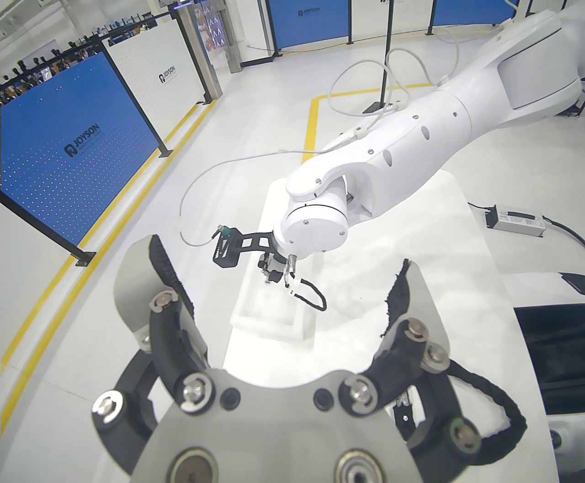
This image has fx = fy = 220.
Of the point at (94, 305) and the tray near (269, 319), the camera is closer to the tray near (269, 319).
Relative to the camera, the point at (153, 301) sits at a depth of 3 in.
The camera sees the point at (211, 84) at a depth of 130 in.
